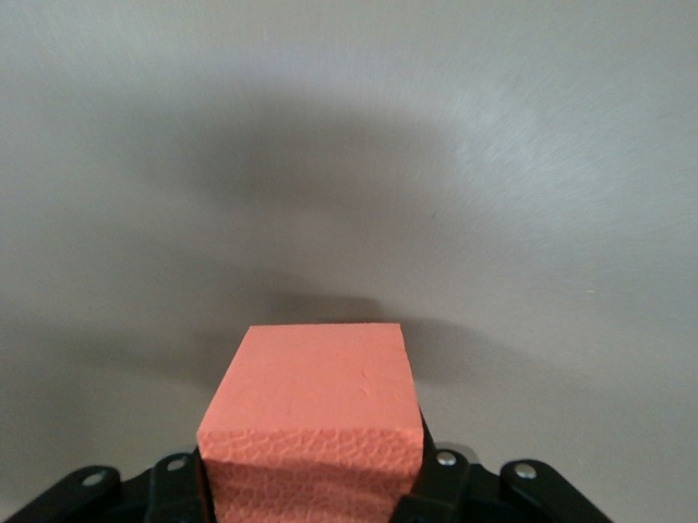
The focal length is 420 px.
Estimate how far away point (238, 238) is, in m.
0.19
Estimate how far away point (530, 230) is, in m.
0.18
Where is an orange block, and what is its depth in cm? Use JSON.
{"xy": [311, 436], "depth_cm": 11.4}
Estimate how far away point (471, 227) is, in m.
0.18
